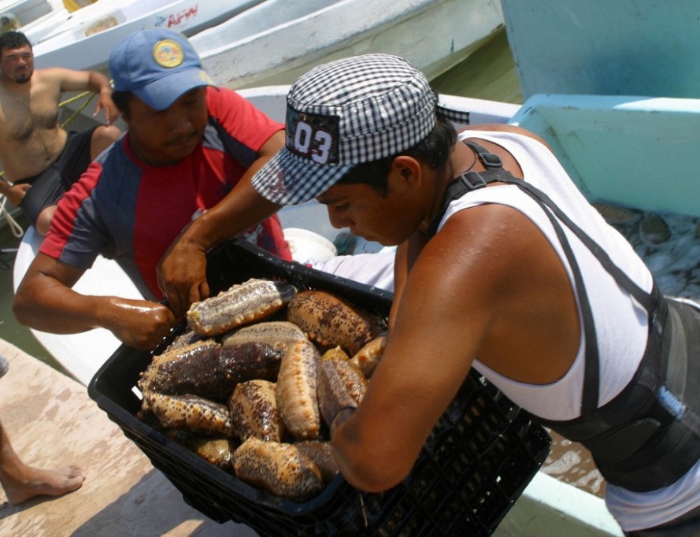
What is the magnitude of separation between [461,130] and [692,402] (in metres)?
1.05

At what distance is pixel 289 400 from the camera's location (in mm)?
2256

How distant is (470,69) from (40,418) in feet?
26.2

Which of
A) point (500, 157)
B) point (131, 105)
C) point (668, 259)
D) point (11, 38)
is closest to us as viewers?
point (500, 157)

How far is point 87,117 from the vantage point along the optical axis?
11523 mm

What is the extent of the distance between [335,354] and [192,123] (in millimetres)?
1311

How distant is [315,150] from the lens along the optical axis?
172 centimetres

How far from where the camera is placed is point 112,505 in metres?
3.40

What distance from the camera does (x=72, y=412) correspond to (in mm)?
4113

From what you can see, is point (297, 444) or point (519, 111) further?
point (519, 111)

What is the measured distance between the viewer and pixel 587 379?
66.7 inches

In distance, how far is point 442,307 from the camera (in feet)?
4.95

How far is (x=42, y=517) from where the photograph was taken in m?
3.54

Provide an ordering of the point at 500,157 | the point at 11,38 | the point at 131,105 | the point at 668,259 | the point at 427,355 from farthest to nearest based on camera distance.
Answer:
the point at 11,38 > the point at 668,259 > the point at 131,105 > the point at 500,157 > the point at 427,355

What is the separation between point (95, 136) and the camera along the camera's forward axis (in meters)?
7.05

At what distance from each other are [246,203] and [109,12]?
8.95 metres

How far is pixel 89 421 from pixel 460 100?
3074 millimetres

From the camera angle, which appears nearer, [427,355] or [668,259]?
[427,355]

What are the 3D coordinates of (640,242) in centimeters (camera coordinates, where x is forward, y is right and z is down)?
(447, 182, -16)

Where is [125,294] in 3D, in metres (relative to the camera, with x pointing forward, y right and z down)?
(5.84, -1.83, 0.21)

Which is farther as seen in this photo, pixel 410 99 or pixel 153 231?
pixel 153 231

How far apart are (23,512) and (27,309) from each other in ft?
4.00

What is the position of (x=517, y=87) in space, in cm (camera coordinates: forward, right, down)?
(924, 217, -233)
